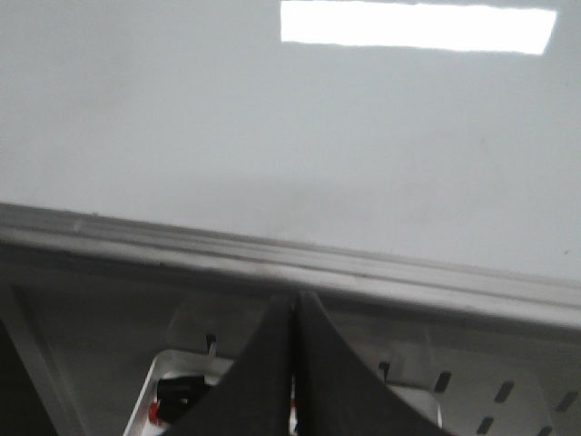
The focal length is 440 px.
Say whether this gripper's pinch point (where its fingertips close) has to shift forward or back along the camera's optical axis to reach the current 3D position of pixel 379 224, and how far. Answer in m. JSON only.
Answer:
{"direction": "forward", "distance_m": 0.078}

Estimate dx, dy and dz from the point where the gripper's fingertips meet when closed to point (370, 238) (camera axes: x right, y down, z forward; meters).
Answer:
(0.033, -0.019, 0.078)

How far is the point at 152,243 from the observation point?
0.667ft

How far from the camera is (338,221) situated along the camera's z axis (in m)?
0.198

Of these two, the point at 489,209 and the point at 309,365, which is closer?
the point at 309,365

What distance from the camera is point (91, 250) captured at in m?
0.204

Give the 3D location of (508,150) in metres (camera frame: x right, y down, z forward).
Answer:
(0.091, -0.025, 0.190)

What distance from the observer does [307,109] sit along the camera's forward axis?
0.203 m

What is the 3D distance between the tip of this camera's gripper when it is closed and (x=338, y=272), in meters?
0.079

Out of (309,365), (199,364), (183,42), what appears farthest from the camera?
(199,364)

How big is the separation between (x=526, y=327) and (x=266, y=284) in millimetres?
109

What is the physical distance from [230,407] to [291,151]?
14.6cm

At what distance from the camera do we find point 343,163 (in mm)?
199

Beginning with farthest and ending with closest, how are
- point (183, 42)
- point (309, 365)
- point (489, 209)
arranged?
1. point (183, 42)
2. point (489, 209)
3. point (309, 365)

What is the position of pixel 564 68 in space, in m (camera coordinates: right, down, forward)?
(0.113, -0.059, 0.188)

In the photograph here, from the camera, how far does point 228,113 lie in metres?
0.207

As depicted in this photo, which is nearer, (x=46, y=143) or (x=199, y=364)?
(x=46, y=143)

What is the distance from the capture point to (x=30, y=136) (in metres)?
0.219

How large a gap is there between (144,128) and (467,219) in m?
0.153

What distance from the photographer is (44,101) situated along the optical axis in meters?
0.220

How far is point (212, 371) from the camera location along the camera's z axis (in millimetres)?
315

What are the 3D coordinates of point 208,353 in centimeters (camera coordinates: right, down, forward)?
(-6.3, 10.7, 32.9)

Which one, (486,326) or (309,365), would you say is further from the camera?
(486,326)

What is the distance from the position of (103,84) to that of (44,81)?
0.103 feet

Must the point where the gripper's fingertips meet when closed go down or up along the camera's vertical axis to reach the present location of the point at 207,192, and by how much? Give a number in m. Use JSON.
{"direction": "up", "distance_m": 0.039}

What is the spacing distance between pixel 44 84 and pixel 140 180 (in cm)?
7.0

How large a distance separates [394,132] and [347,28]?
0.053 m
